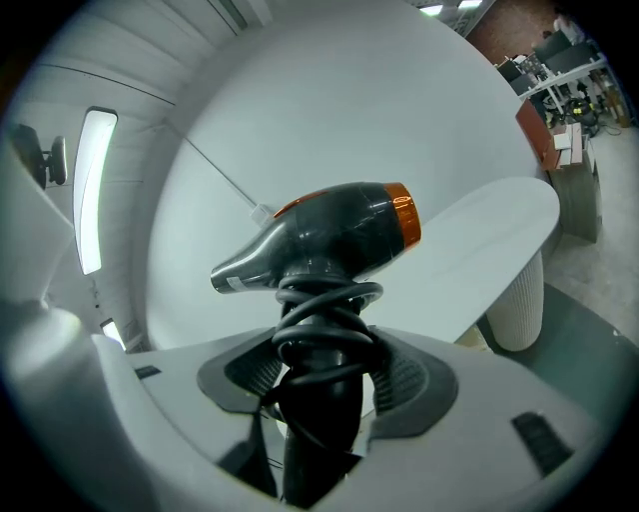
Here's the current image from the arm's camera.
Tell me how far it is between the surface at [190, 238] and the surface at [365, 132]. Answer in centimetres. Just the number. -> 116.8
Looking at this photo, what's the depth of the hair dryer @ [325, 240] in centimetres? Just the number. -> 10.5
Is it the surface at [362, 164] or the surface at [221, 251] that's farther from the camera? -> surface at [221, 251]
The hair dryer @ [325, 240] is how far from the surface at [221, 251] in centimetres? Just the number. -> 91.0
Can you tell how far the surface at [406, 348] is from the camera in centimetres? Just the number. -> 6.4
